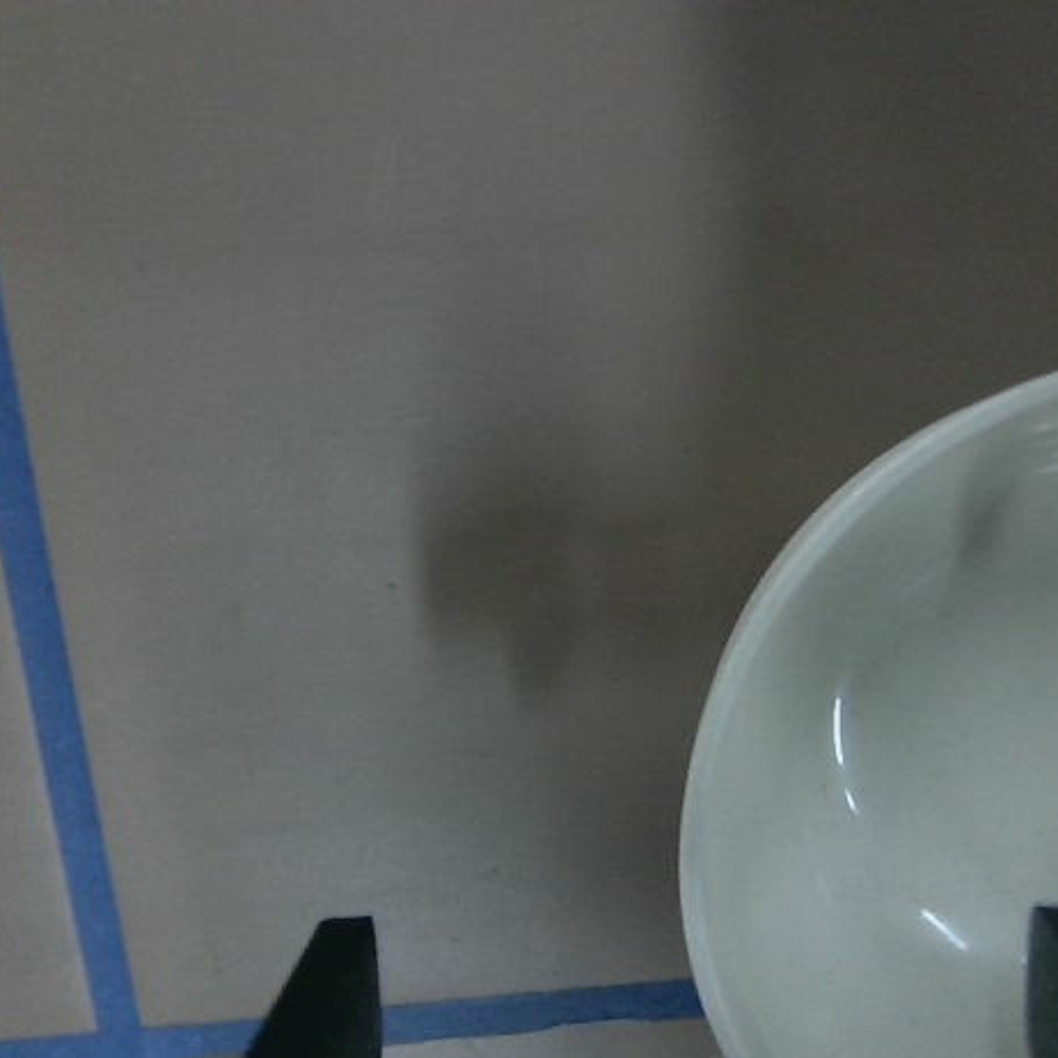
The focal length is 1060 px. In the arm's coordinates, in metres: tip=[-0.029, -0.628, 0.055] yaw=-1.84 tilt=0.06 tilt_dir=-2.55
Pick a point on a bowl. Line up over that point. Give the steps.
Bowl: at (1031, 674)
Going straight down, the gripper lands at: (657, 771)
Gap right in the image ≈ 0.080 m
Gap up in the image ≈ 0.020 m
Image right, in the arm's axes = (cos(yaw), sin(yaw)) = (cos(-1.84), sin(-1.84)) = (-0.266, -0.964)
Image up, in the arm's axes = (-sin(yaw), cos(yaw)) = (0.964, -0.266)
Move = gap right × image right + gap up × image up = 0.080 × (-0.266, -0.964) + 0.020 × (0.964, -0.266) = (-0.002, -0.082) m
Goal = tip + move = (-0.029, -0.628) + (-0.002, -0.082) = (-0.031, -0.710) m
Length of the move = √((-0.002)² + (-0.082)²) = 0.082 m
Lined up before the move (within 0.02 m)? 0.082 ≥ 0.02, so no
